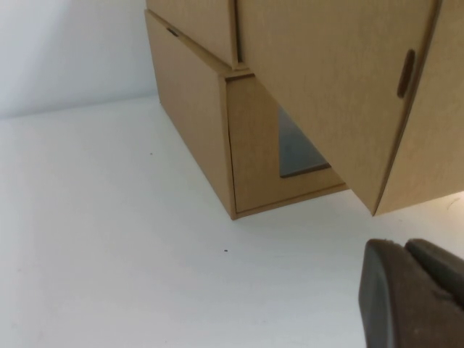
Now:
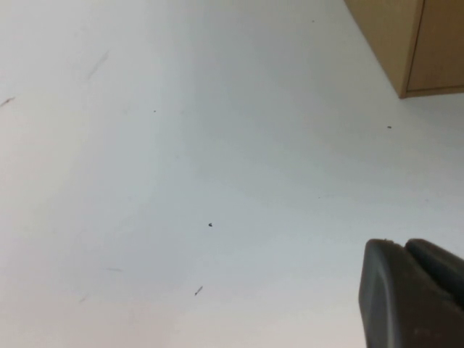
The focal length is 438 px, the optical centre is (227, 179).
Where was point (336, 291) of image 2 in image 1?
out of view
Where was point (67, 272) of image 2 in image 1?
out of view
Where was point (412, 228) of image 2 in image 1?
out of view
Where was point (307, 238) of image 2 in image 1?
out of view
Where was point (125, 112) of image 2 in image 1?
out of view
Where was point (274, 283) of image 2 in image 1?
out of view
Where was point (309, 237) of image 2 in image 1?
out of view
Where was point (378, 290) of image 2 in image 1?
on the gripper
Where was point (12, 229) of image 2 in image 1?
out of view
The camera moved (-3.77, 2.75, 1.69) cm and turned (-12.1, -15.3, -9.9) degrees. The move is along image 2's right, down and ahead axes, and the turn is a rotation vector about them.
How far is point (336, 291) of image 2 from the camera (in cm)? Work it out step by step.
Match in image 1: out of view, so can't triangulate
Depth by eye ≈ 23.5 cm
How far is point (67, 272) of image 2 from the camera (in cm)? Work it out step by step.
Match in image 1: out of view, so can't triangulate
Depth by eye ≈ 26.1 cm
